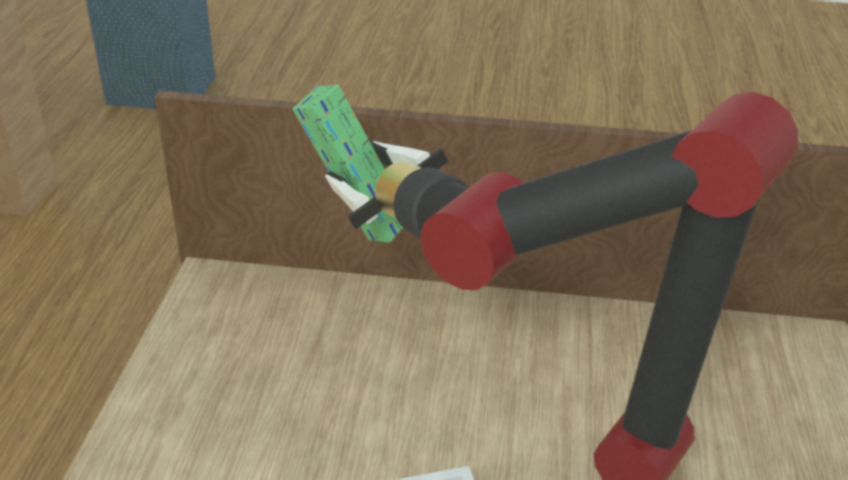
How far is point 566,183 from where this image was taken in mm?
857

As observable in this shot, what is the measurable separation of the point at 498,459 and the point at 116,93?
120.57 inches

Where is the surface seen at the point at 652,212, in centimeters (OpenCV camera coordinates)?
(19.6, -2.4, 85.1)

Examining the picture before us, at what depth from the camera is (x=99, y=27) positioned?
374.1 centimetres

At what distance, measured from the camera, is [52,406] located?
102.28 inches

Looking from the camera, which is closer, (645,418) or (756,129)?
(756,129)

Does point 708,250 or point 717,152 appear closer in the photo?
point 717,152

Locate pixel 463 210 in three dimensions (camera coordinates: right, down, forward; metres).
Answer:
(0.034, -0.026, 0.863)

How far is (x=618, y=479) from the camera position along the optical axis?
41.52 inches

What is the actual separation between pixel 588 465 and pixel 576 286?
13.63 inches

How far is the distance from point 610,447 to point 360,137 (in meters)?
0.434

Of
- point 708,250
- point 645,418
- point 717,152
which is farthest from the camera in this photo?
point 645,418

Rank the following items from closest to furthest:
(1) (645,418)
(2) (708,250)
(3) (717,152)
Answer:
(3) (717,152), (2) (708,250), (1) (645,418)

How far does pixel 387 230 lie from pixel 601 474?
0.363 m

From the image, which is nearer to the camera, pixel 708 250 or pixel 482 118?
pixel 708 250

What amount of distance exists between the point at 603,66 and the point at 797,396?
3.103 metres

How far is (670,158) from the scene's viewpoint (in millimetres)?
828

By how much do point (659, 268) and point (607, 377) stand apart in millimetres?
204

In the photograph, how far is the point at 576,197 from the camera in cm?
85.0

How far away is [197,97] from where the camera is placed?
1.438 m

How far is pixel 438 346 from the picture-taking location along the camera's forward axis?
4.720 feet

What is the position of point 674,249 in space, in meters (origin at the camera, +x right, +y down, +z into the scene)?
(0.227, 0.009, 0.898)

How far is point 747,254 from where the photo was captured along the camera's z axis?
145.4 centimetres
